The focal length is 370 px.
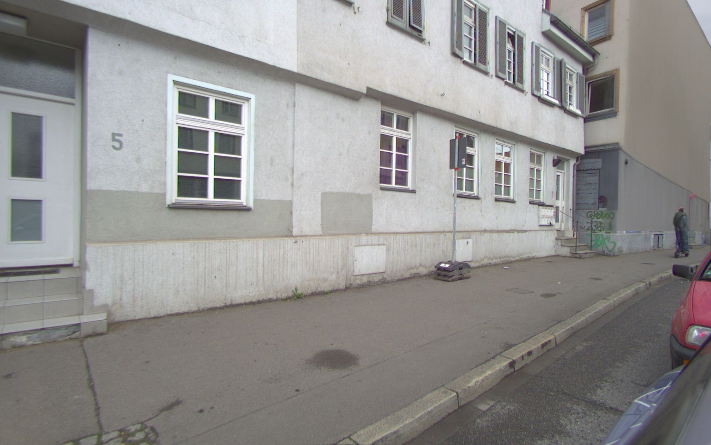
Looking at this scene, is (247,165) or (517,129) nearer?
(247,165)

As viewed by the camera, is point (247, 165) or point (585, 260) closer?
point (247, 165)

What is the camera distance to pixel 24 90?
4608 mm

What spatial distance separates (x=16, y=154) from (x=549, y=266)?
11396 mm

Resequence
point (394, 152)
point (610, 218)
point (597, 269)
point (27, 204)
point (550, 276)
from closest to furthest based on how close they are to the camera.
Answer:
point (27, 204) → point (394, 152) → point (550, 276) → point (597, 269) → point (610, 218)

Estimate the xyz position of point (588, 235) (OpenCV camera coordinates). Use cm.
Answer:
(911, 63, 1409)

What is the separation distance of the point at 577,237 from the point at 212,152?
1277 cm

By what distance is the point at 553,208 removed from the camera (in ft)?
40.6

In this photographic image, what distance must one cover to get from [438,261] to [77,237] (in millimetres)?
6607

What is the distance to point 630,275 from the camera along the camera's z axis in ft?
28.5

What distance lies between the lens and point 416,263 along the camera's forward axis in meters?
7.87

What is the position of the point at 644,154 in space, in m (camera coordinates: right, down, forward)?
(11.16, -2.35, 13.95)

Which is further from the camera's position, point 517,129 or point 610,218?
point 610,218

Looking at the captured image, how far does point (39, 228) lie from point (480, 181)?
356 inches

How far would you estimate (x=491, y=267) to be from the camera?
370 inches

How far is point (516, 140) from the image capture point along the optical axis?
35.7ft

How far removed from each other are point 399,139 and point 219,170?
13.8 ft

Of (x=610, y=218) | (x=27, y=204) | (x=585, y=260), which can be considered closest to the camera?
(x=27, y=204)

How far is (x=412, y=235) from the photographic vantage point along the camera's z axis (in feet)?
25.5

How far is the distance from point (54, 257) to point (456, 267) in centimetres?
672

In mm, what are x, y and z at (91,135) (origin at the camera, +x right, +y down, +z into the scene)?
(-3066, -935, 4344)

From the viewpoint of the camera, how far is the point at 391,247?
7.37 meters

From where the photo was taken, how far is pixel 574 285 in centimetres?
730
